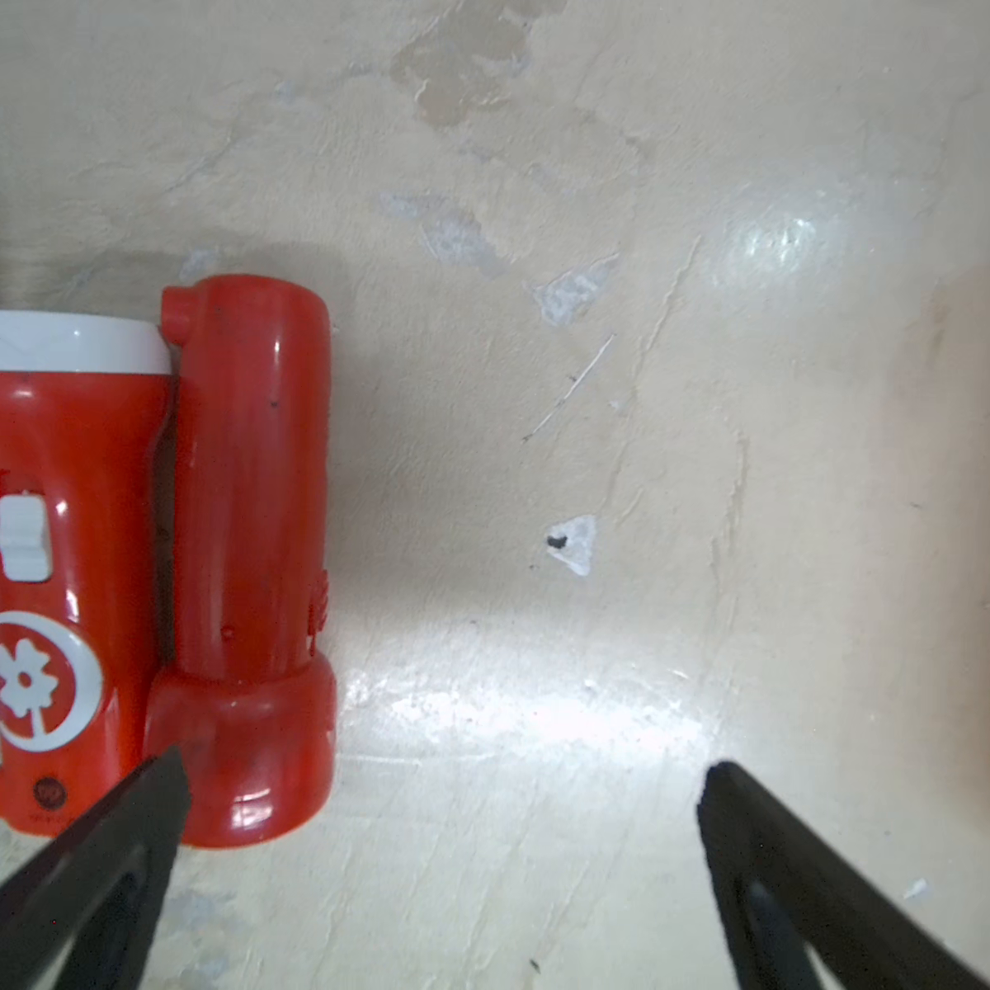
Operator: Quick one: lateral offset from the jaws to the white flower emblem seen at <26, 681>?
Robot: Lining my fingers up with the white flower emblem seen at <26, 681> takes a sideways move of 3.7 inches to the left.
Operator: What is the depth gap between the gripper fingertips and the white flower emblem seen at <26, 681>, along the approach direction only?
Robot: The approach-axis offset between the TCP and the white flower emblem seen at <26, 681> is 1.2 inches.
